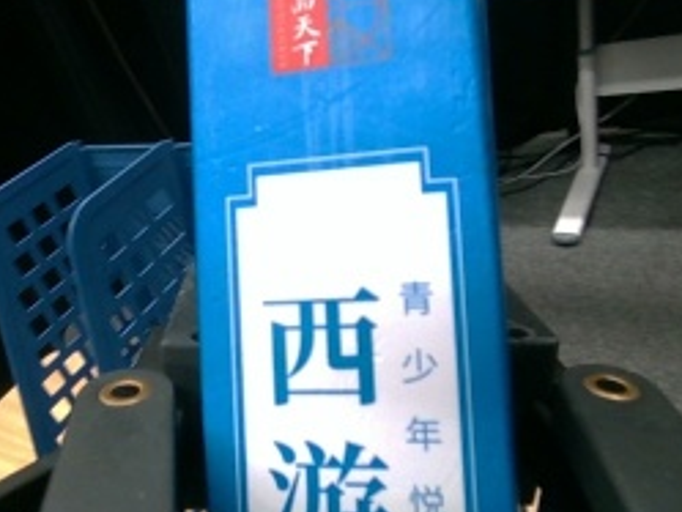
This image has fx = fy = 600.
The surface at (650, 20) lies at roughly 6 feet from the camera.
